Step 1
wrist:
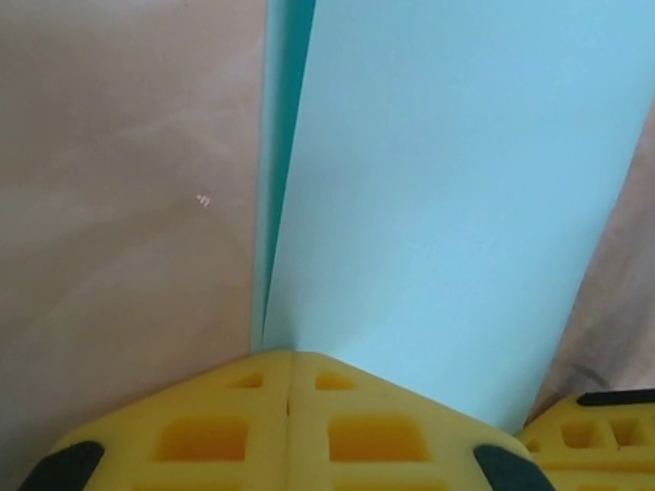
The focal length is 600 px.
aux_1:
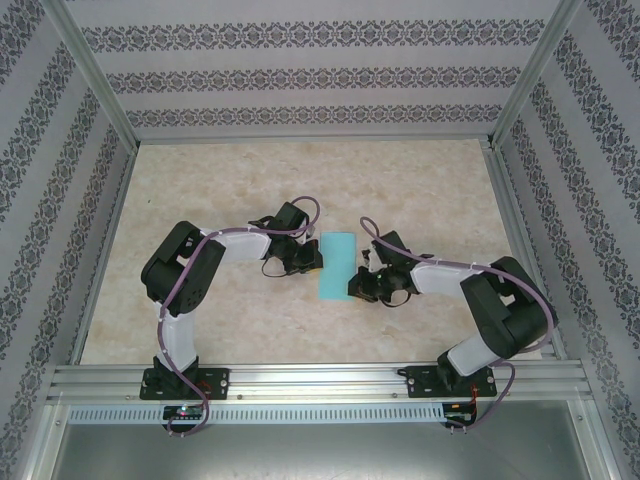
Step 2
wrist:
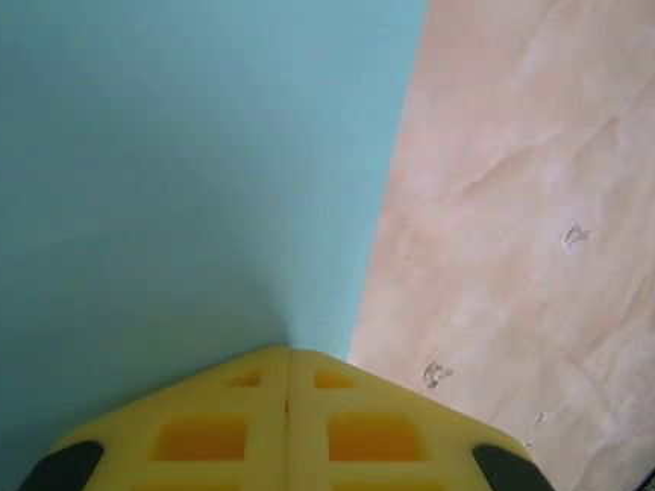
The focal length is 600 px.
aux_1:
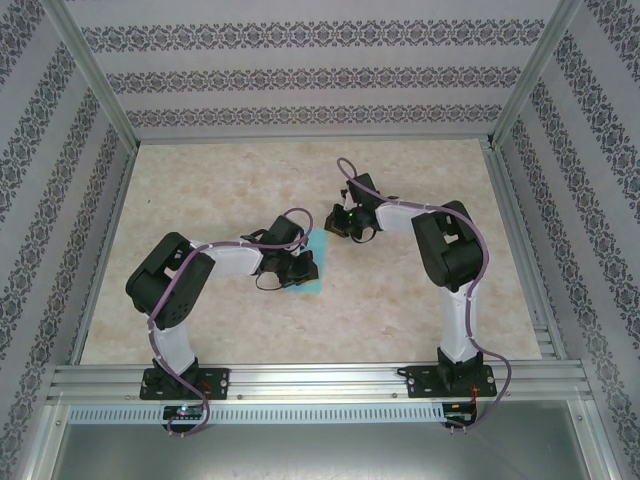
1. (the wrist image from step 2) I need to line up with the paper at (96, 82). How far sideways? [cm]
1.9 cm left
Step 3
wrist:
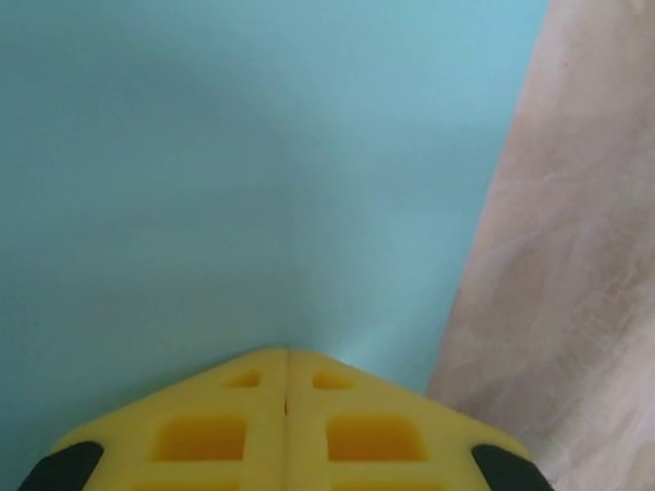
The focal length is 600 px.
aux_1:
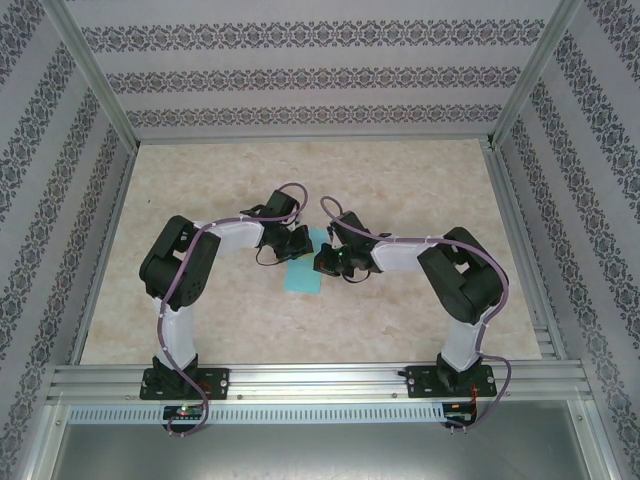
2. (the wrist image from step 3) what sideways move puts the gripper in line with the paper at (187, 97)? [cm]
1.2 cm left
